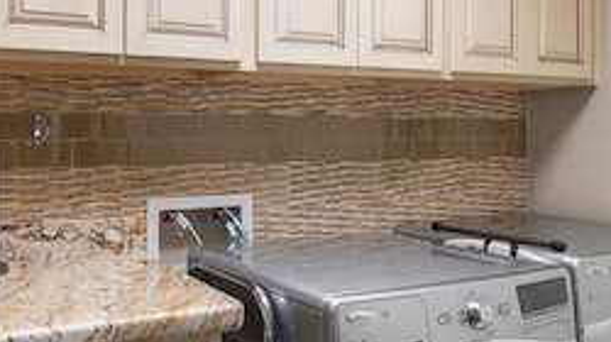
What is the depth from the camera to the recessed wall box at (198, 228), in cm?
209.4
